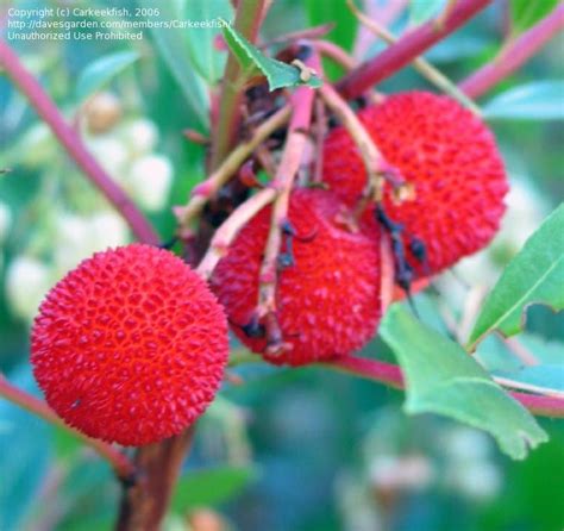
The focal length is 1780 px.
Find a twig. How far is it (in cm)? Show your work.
Pixel: (286, 189)
Edges: (274, 347), (312, 51)
Size in the image = √((312 - 274)² + (347 - 51)²) = 298 px
Real size ≈ 3.5 cm
Depth = focal length · real size / size in the image = 1780 · 3.5 / 298 = 20.9 cm
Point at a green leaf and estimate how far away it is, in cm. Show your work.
Pixel: (456, 385)
Edges: (382, 323), (532, 448)
Size in the image = √((532 - 382)² + (448 - 323)²) = 195 px
Real size ≈ 1.9 cm
Depth = focal length · real size / size in the image = 1780 · 1.9 / 195 = 17.3 cm
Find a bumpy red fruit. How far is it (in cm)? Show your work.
Pixel: (129, 347)
Edges: (76, 428), (183, 263)
Size in the image = √((183 - 76)² + (428 - 263)²) = 197 px
Real size ≈ 2.1 cm
Depth = focal length · real size / size in the image = 1780 · 2.1 / 197 = 19.0 cm
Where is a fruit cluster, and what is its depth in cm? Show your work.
Pixel: (321, 278)
Edges: (47, 399), (496, 152)
Size in the image = √((496 - 47)² + (399 - 152)²) = 512 px
Real size ≈ 6.0 cm
Depth = focal length · real size / size in the image = 1780 · 6.0 / 512 = 20.9 cm
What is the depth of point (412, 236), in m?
0.220
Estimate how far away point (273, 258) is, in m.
0.205
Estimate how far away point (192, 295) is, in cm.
19.5
